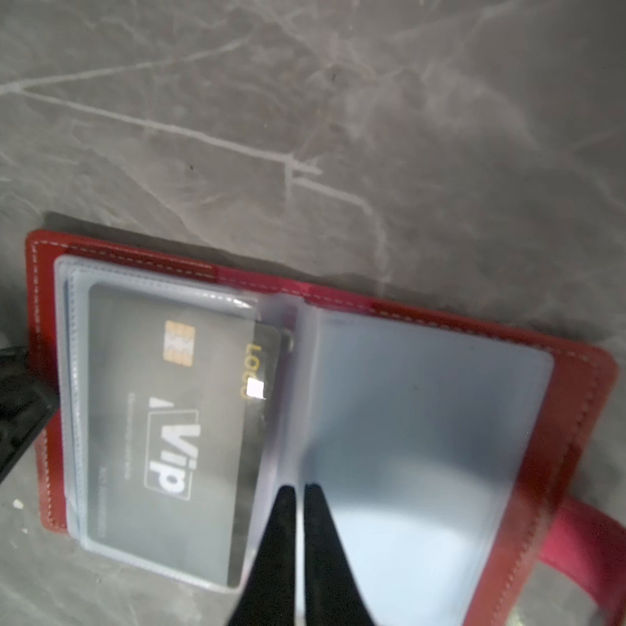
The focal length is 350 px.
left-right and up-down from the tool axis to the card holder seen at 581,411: 3 inches right and 1 inch up
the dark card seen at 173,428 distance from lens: 4 inches
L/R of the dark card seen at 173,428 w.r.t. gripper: Left
